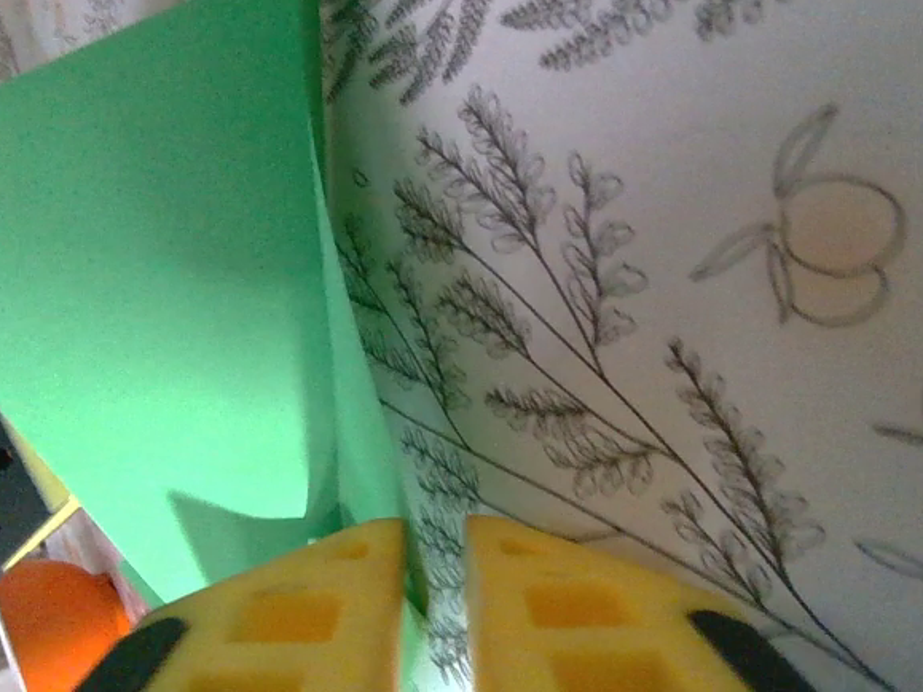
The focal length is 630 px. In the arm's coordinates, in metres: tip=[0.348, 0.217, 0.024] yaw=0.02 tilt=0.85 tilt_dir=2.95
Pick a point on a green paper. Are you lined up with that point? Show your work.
Green paper: at (126, 262)
Spot straight below the gripper: (482, 517)
Error right in the image ≈ -0.057 m
Error up in the image ≈ 0.038 m
Image right, in the arm's axes = (cos(yaw), sin(yaw)) = (cos(0.02), sin(0.02)) = (1.000, 0.020)
Image up, in the arm's axes = (-sin(yaw), cos(yaw)) = (-0.020, 1.000)
Move = error right × image right + error up × image up = -0.057 × (1.000, 0.020) + 0.038 × (-0.020, 1.000) = (-0.058, 0.037) m
Goal = tip + move = (0.348, 0.217) + (-0.058, 0.037) = (0.290, 0.254) m
Distance to move = √((-0.058)² + 0.037²) = 0.069 m
Lined up (within 0.02 m)? 0.069 ≥ 0.02, so no
